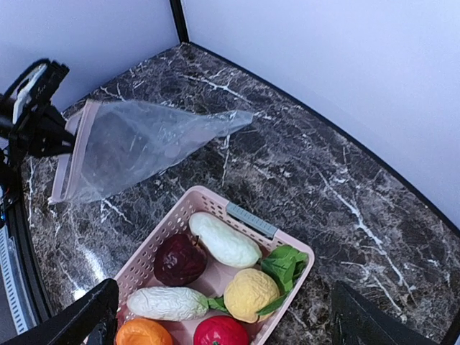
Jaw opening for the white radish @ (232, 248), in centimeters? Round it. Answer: 5 cm
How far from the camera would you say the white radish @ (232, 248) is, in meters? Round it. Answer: 0.34 m
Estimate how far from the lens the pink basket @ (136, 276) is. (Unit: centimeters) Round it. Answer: 34 cm
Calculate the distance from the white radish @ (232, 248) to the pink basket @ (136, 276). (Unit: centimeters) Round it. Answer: 15 cm
